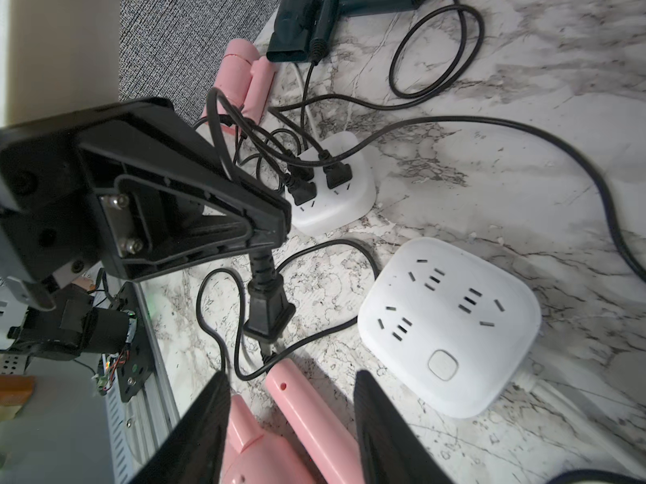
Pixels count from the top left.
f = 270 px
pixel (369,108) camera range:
0.345 metres
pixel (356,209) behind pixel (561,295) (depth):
0.074 metres
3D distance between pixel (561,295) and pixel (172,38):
0.727 metres
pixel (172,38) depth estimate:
0.532 metres
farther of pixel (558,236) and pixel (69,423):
Pixel (69,423)
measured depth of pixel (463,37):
0.301 metres
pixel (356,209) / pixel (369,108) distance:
0.145 metres
